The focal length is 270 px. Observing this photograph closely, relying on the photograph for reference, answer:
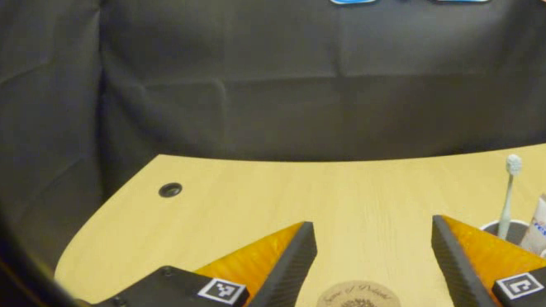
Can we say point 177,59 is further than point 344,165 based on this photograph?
Yes

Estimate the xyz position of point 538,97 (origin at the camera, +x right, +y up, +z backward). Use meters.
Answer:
(0.644, 0.125, -0.385)

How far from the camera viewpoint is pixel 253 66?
63.0cm

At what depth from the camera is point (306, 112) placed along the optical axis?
631mm

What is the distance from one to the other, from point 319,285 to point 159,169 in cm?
50.1

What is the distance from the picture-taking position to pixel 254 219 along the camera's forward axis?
0.462 meters

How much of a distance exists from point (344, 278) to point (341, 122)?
0.418 m

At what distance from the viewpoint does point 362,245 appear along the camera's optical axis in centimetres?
36.5

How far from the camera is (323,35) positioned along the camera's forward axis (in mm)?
542

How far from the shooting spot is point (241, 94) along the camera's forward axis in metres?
0.668

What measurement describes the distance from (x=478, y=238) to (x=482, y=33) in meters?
0.579

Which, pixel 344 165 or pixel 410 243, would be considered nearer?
pixel 410 243

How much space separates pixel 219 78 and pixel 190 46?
14.5 cm

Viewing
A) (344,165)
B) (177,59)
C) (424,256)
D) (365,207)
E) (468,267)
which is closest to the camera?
(468,267)

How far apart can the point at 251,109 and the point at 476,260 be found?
63.9cm

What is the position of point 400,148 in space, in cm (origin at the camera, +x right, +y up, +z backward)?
(31.0, 0.6, -59.1)

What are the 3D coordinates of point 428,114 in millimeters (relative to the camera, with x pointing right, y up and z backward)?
(359, 96, -525)

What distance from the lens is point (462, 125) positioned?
504 mm

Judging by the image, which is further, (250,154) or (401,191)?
(250,154)

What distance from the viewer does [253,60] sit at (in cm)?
62.4

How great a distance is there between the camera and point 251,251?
0.410ft

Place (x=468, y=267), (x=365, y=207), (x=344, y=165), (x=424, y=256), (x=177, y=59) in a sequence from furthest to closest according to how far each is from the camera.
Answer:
(x=177, y=59), (x=344, y=165), (x=365, y=207), (x=424, y=256), (x=468, y=267)

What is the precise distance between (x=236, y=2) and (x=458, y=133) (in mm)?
695
